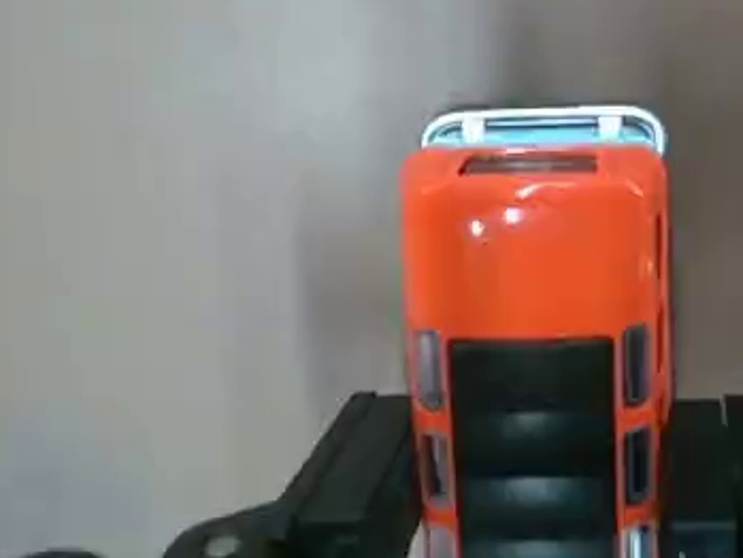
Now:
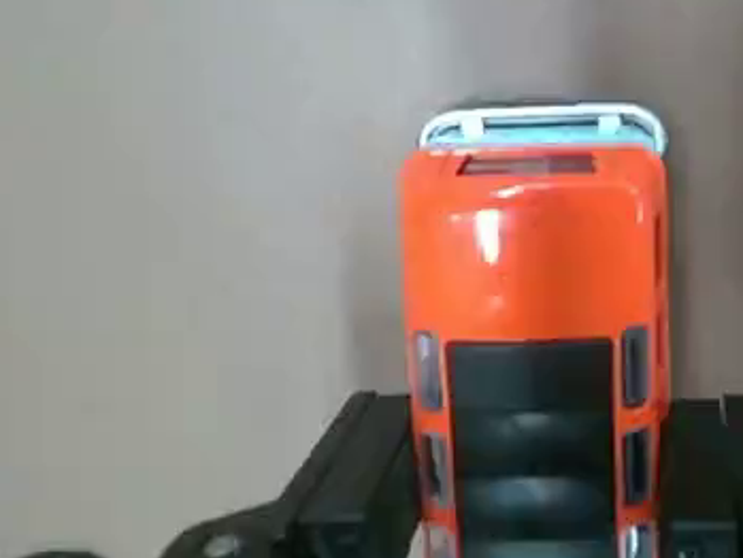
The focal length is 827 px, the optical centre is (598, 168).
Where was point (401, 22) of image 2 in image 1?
out of view
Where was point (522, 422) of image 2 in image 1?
moved
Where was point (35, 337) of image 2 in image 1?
out of view
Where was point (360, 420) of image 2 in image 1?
on the gripper
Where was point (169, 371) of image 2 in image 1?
out of view
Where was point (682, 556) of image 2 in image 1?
on the gripper
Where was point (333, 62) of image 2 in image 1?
out of view
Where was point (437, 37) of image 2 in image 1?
out of view
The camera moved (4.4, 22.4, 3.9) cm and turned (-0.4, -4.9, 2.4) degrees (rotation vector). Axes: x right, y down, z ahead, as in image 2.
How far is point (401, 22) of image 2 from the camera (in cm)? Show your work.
Match in image 1: out of view, so can't triangulate
Estimated depth: about 17.3 cm
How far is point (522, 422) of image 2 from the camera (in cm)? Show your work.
Match in image 1: it moved, so can't triangulate
Estimated depth: about 12.3 cm
